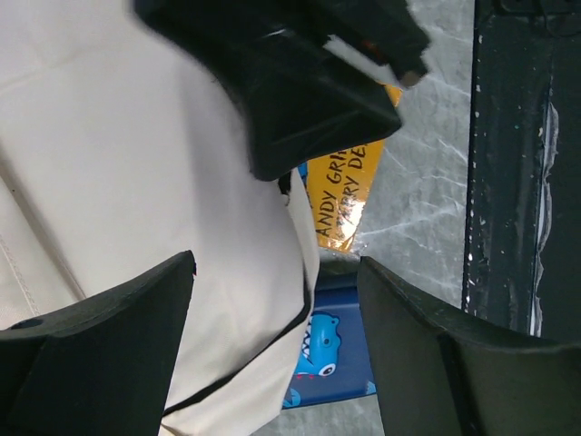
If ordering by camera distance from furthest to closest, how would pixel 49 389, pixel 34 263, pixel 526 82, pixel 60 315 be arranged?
1. pixel 526 82
2. pixel 34 263
3. pixel 60 315
4. pixel 49 389

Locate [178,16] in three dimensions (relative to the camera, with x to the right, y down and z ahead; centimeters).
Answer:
(-2.5, -4.6, 8.0)

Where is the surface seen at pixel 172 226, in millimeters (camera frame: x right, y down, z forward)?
(-78, 4, 239)

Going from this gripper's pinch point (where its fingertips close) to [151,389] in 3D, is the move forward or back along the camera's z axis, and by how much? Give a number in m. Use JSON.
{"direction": "back", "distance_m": 0.044}

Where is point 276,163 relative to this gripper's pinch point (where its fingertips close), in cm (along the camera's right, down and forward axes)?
(0.0, -4.4, 1.5)

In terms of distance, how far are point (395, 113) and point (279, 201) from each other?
0.369 ft

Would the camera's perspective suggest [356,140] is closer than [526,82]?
Yes

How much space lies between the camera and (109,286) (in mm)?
246

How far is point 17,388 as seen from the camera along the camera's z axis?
0.057m

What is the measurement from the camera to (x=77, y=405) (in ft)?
0.230

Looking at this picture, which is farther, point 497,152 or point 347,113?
point 497,152

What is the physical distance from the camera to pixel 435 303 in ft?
0.309

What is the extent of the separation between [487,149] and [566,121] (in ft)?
0.230

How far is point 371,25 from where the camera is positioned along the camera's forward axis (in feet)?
0.326

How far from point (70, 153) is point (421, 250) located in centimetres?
28.1

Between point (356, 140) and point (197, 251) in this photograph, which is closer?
point (356, 140)

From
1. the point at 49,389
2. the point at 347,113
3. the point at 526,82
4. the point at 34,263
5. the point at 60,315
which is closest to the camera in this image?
the point at 49,389

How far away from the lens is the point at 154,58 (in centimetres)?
22.3

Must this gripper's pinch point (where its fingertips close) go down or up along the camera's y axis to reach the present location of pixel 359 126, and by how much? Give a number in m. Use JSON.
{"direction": "up", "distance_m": 0.055}

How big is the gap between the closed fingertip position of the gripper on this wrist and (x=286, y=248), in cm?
8.9

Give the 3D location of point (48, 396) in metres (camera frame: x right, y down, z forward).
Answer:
(-0.043, 0.031, 0.062)

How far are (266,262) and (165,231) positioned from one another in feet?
0.234

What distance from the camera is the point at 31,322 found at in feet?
0.251

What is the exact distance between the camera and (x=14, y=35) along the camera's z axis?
0.227 meters

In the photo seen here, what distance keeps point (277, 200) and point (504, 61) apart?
0.224 metres

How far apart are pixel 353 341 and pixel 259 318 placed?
0.081 meters

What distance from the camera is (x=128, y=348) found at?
0.296 ft
